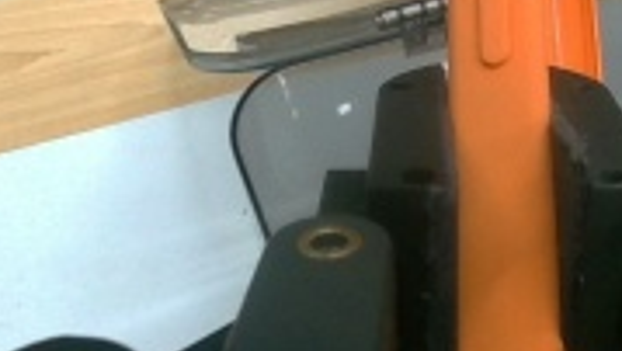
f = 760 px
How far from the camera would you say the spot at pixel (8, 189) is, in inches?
11.7 in, roughly.
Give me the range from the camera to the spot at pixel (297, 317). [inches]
It's roughly 2.7 in from the lens.
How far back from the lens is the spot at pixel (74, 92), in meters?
I'd estimate 0.344 m.
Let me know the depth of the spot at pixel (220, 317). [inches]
Close to 10.6 in.
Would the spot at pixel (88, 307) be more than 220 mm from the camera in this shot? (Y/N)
Y
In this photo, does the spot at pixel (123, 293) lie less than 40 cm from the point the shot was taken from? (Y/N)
Y
